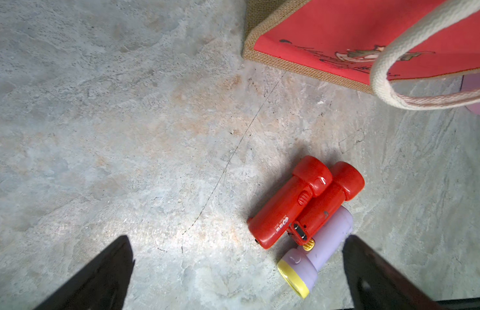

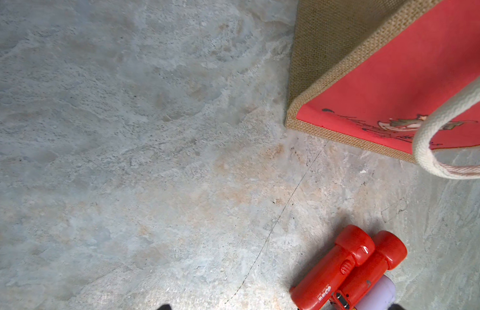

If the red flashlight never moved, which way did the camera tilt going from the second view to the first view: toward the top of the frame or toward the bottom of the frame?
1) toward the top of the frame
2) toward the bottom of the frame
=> 2
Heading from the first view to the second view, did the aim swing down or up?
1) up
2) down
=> 1
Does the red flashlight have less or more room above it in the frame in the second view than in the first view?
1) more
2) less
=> 1
